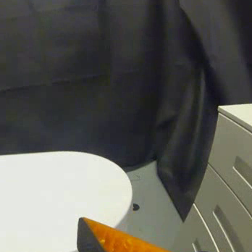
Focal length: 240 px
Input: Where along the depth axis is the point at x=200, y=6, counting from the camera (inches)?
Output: roughly 34.2 in
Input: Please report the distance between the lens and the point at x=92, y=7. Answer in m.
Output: roughly 0.953 m
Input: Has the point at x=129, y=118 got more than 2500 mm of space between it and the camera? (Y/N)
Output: N
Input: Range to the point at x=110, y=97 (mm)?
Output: roughly 1112 mm
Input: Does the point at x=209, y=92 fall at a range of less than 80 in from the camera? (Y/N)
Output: Y
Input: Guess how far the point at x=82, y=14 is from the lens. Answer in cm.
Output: roughly 95.0 cm
